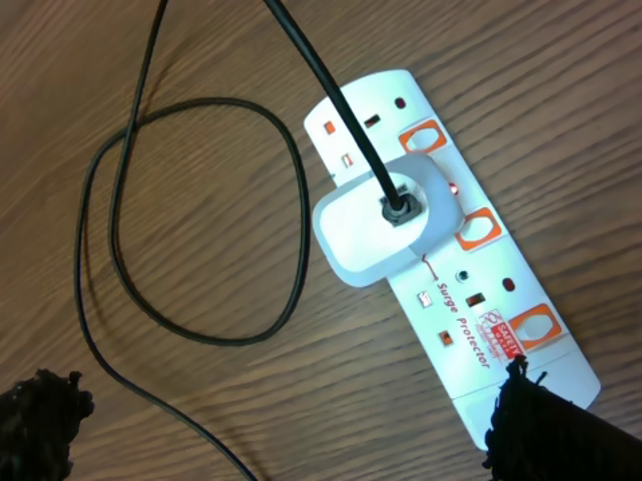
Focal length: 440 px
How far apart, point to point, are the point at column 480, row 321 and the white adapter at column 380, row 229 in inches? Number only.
2.8

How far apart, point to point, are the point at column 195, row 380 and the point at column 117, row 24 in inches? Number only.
11.4

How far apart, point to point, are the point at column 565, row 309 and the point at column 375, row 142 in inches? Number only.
5.2

